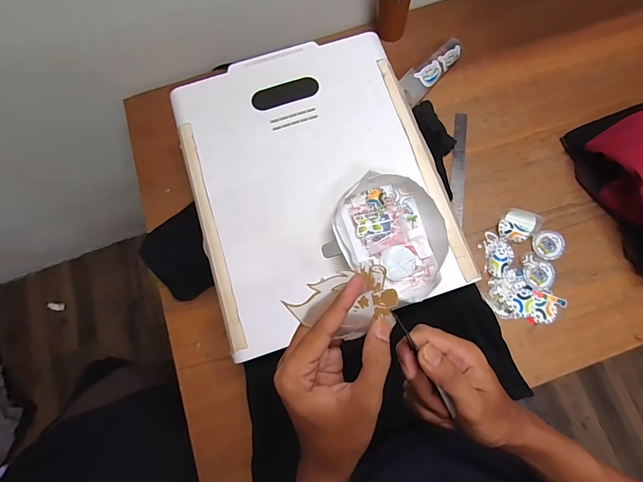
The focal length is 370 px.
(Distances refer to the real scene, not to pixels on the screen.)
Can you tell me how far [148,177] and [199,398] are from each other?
481 mm

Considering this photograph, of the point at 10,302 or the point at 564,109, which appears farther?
the point at 10,302

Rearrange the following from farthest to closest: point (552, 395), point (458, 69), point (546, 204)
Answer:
point (552, 395) > point (458, 69) > point (546, 204)

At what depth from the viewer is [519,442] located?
29.8 centimetres

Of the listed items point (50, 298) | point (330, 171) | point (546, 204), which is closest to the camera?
point (330, 171)

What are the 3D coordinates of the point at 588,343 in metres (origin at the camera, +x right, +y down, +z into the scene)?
(0.511, 0.196, 0.670)

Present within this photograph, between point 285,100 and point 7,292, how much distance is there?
1743mm

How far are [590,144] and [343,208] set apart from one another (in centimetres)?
52.9

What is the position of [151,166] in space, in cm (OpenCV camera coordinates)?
(-37.8, -16.8, 86.4)

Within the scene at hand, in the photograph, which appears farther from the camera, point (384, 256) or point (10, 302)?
point (10, 302)

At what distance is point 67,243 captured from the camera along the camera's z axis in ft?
5.530

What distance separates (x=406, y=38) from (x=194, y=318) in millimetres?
806

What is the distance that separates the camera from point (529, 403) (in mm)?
1314

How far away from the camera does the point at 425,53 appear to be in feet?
2.836

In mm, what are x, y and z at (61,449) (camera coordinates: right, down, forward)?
(-782, 631, 1189)

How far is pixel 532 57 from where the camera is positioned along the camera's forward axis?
32.98 inches

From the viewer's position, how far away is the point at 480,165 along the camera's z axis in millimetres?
767

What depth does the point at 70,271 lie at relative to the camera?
1692 millimetres

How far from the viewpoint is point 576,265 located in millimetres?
704

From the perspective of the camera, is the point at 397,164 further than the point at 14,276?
No

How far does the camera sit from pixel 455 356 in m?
0.304

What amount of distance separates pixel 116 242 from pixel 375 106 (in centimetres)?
152.7

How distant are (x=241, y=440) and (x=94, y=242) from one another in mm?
1335
